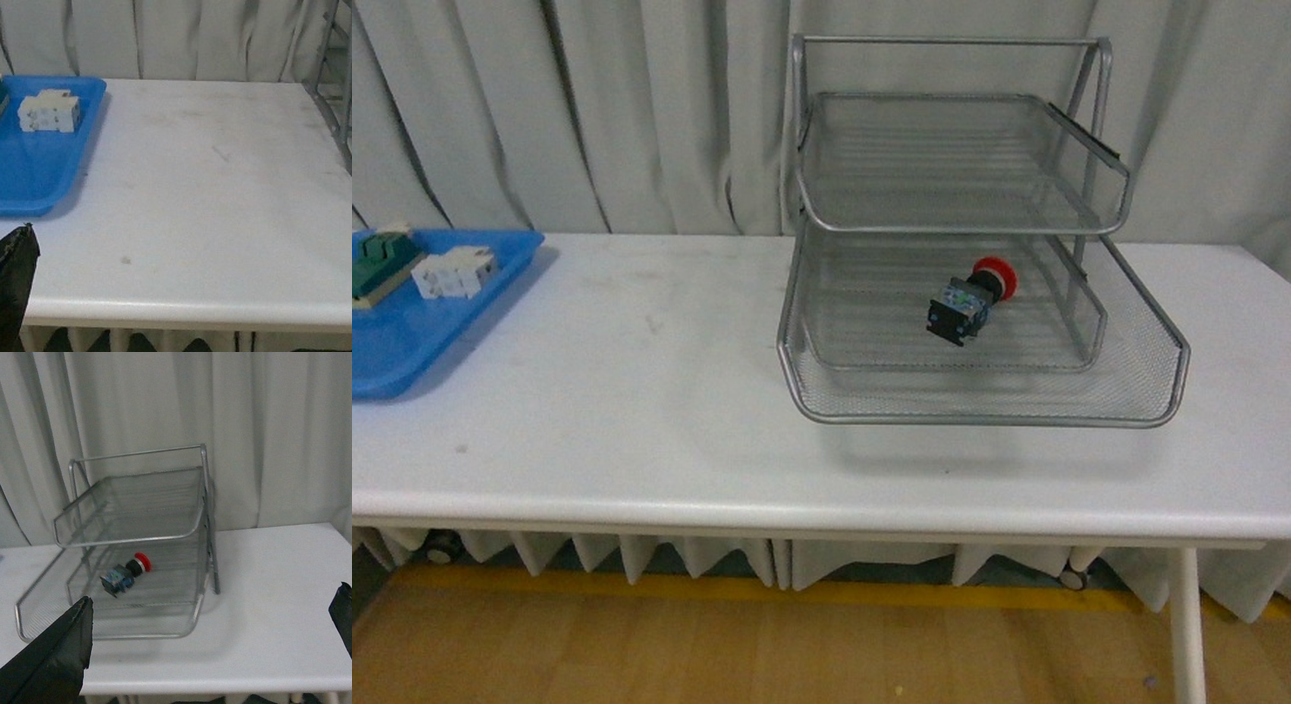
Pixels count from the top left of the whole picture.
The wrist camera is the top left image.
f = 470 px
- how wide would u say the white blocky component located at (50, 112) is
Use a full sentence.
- The estimated width of the white blocky component located at (50, 112) is 3.3 in.
